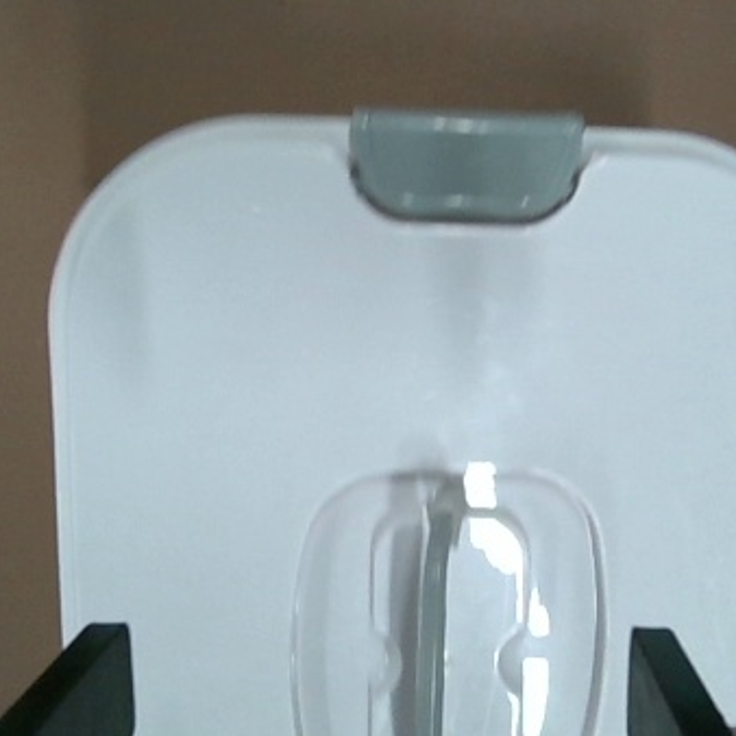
To be in line with the handle at pixel column 432, row 660, the fingertips should slide 0.010 m to the right.
The forward offset of the handle at pixel column 432, row 660 from the gripper's fingertips along the gripper's pointing direction is 0.089 m.
